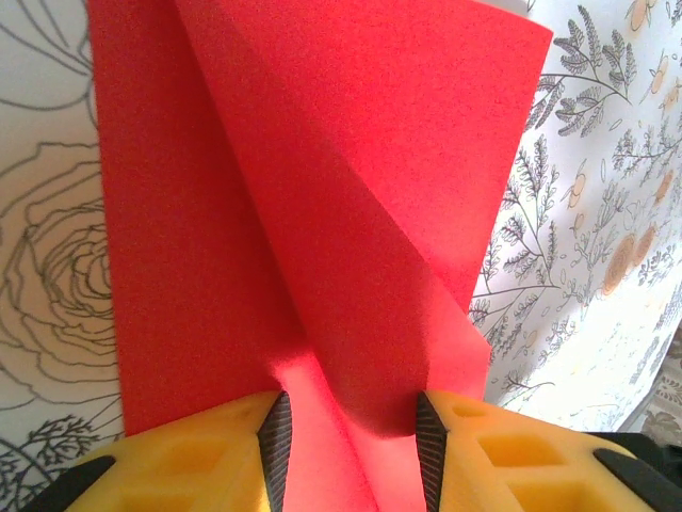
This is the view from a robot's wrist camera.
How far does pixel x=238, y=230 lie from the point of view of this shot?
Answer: 70 mm
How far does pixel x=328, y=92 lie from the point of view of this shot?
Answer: 72 mm
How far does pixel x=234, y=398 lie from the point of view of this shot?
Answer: 82 mm
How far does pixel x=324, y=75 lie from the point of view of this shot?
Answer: 71 mm
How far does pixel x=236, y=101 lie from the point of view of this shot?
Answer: 61 mm
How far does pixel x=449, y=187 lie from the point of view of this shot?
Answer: 103 mm
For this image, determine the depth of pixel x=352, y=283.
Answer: 80 mm
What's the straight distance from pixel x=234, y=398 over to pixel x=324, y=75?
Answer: 63 mm
